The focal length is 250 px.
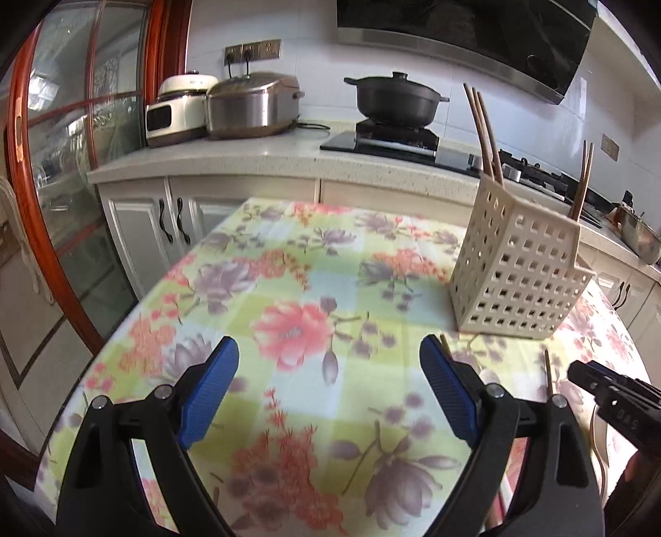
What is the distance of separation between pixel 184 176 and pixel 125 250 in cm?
45.4

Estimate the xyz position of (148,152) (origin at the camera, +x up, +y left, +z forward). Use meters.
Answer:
(0.391, 0.595, 0.611)

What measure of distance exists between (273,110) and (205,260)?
52.9 cm

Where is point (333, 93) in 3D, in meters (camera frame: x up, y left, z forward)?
(0.689, -0.013, 0.811)

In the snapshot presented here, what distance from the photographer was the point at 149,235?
0.615 metres

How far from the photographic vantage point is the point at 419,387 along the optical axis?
0.617ft

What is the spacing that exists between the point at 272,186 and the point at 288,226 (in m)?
0.134

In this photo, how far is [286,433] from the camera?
15.3 centimetres

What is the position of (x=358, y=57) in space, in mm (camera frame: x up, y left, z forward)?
(807, -109, 703)

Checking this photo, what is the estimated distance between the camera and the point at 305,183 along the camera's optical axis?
0.464m

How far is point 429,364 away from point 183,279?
28.8cm

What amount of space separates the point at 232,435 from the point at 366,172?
0.414m

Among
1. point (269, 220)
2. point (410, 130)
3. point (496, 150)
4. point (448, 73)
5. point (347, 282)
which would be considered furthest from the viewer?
point (448, 73)

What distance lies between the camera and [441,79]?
69.2 centimetres

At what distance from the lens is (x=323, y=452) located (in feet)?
0.471

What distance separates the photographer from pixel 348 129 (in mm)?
859

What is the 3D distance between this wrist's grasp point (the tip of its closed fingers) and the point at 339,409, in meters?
0.080

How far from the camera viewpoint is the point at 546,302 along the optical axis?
0.190 m

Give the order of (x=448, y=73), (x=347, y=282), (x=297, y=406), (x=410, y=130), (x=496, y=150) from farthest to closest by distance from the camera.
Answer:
(x=448, y=73) → (x=410, y=130) → (x=347, y=282) → (x=496, y=150) → (x=297, y=406)

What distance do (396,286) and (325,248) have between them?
0.371 ft

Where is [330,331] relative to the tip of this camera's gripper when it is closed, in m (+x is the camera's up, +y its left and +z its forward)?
(-0.020, -0.001, 0.104)

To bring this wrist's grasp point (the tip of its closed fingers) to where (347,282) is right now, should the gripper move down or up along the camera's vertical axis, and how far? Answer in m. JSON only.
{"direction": "up", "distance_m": 0.023}

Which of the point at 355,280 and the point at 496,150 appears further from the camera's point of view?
the point at 355,280

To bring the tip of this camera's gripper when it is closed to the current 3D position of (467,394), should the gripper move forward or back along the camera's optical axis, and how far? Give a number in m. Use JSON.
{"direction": "back", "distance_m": 0.061}

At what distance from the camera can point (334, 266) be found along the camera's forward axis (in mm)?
318

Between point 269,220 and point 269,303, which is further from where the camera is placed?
point 269,220

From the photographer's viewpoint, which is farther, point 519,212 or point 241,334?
point 241,334
